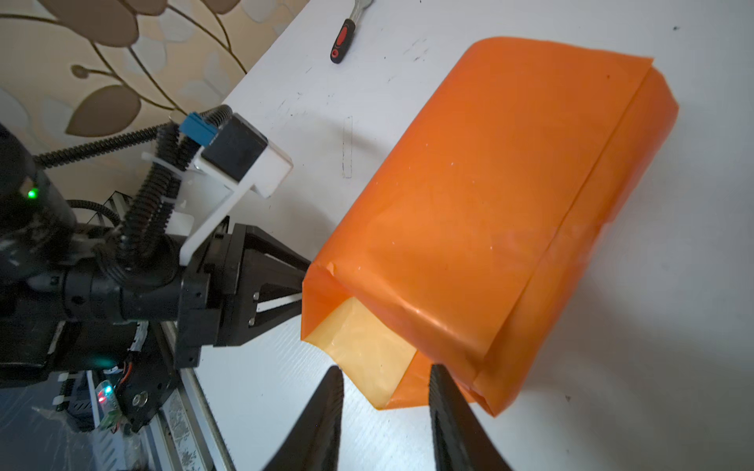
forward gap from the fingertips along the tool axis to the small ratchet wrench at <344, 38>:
39.6 cm
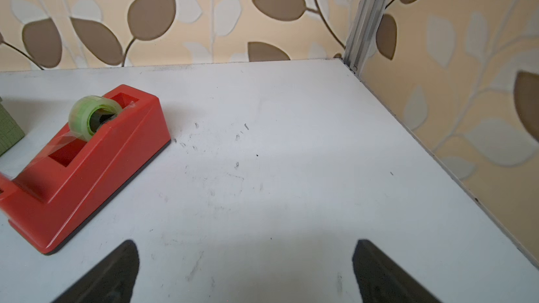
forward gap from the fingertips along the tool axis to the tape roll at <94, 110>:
13.3 cm
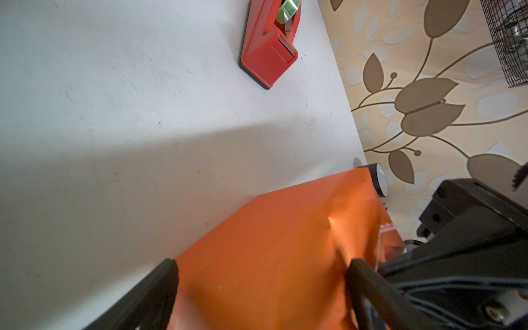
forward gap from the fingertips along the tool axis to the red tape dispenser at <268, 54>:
21.4 cm
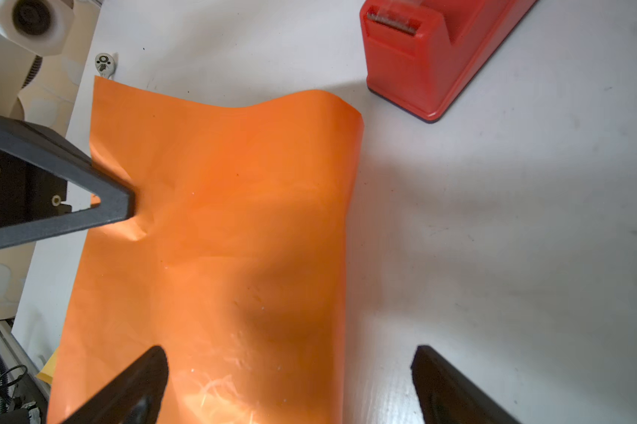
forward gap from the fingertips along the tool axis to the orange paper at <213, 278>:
4.0 cm
